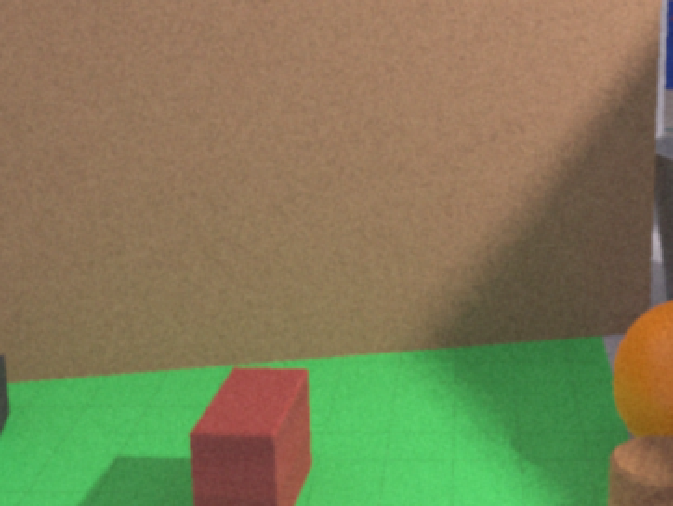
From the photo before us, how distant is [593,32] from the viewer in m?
0.533

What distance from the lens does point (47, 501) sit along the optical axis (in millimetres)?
445

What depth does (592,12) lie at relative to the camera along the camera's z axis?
0.531 meters

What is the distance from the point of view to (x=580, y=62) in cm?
53.6

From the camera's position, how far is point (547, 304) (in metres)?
0.564

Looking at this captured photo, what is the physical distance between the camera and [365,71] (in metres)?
0.527

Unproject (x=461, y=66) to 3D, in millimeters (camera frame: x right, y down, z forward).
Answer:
(50, -75, 531)

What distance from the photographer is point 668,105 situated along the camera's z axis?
2.348ft

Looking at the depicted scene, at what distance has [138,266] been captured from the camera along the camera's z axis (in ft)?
1.765

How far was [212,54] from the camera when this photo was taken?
51.8 cm
